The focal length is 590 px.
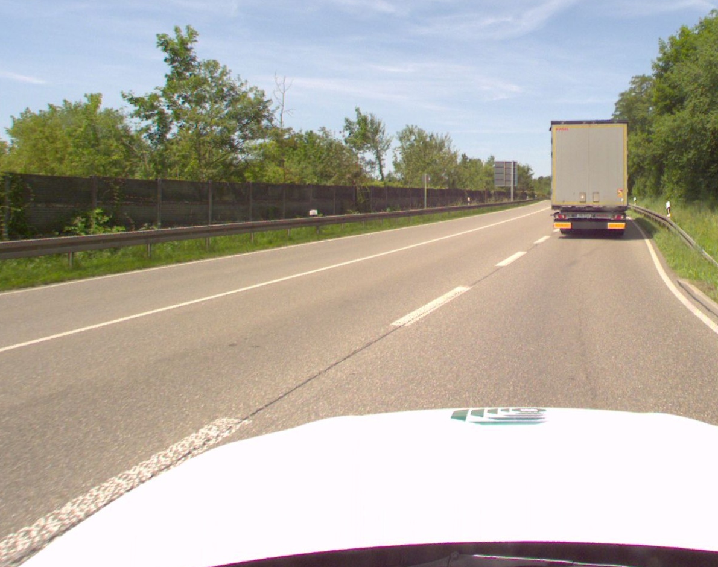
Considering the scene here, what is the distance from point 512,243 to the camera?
17.7m

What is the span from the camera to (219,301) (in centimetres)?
952

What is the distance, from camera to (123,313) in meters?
8.98

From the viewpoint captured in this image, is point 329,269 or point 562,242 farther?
point 562,242

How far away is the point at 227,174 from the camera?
21549 millimetres

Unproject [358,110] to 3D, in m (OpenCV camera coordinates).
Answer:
(0.03, -13.46, 46.15)

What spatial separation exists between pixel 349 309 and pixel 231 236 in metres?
10.9

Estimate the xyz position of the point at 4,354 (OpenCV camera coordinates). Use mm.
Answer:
(-3334, 610, 6856)

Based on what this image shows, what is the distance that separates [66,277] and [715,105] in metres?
28.3

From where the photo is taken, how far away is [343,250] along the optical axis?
17.6 meters

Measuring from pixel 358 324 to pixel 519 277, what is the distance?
4.39m

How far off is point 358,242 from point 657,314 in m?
13.6

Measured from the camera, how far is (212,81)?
23205mm

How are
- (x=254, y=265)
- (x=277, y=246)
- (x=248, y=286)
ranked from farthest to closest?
(x=277, y=246), (x=254, y=265), (x=248, y=286)

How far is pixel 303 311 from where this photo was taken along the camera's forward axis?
833 centimetres

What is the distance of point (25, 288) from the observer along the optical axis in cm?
1193

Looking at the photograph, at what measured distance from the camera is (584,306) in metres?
7.62

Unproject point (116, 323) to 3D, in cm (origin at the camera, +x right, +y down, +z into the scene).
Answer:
(-286, 41, 828)

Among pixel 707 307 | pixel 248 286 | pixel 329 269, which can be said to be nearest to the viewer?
pixel 707 307

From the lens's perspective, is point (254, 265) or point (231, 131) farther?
point (231, 131)

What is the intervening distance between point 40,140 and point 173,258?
171 feet

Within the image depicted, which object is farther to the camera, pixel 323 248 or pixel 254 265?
pixel 323 248

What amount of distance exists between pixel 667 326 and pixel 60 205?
13.2m
